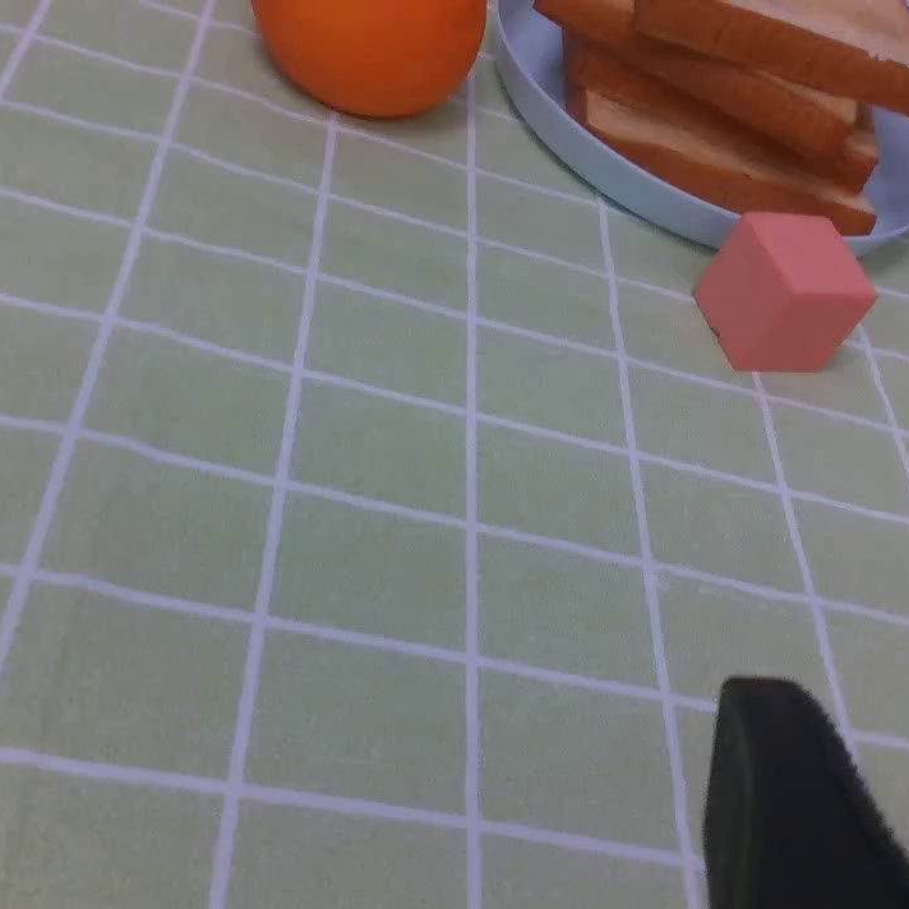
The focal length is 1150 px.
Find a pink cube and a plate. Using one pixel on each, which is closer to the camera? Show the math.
Pink cube: at (783, 289), depth ≈ 33.9 cm
Plate: at (533, 104), depth ≈ 39.8 cm
Comparison: 33.9 < 39.8
Closer: pink cube
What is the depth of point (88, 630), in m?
0.225
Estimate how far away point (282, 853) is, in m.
0.209
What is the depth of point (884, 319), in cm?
40.9
